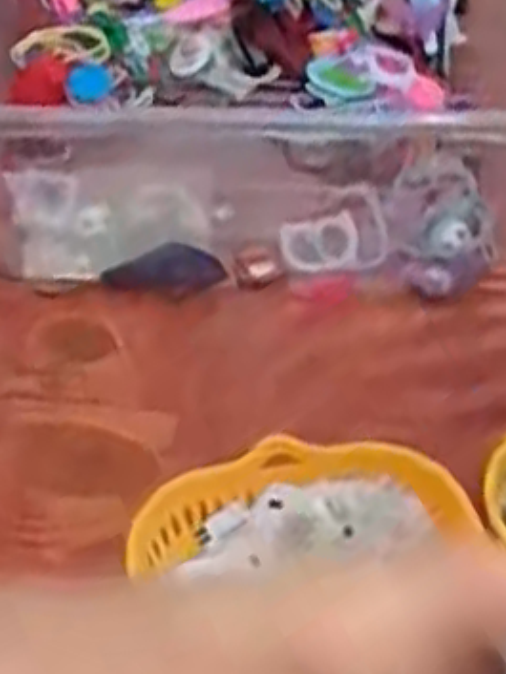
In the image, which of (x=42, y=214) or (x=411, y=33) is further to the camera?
(x=411, y=33)

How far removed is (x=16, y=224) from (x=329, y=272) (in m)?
0.177

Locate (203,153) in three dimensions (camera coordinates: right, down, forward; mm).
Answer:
(-29, -105, 638)

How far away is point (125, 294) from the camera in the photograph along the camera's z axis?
0.599 meters

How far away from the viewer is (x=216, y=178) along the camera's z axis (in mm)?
638

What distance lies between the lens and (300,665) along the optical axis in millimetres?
157

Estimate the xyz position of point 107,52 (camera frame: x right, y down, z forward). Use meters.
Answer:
(-0.089, -0.174, 0.687)

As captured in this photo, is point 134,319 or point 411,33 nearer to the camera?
point 134,319

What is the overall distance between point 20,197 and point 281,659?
0.507 m

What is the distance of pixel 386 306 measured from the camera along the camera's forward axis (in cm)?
59.5

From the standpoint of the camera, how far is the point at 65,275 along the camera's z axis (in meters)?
0.598

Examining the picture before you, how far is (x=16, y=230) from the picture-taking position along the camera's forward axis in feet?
2.035

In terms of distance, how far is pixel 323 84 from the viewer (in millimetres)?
701

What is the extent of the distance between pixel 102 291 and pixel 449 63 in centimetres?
28.3

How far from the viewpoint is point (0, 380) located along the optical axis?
0.552 m

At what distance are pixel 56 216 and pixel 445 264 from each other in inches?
8.55

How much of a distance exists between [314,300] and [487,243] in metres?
0.101

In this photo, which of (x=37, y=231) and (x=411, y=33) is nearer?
(x=37, y=231)

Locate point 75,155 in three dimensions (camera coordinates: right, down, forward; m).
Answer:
(-0.100, -0.102, 0.625)

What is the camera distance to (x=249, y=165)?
65.1cm

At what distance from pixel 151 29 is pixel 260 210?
157 millimetres
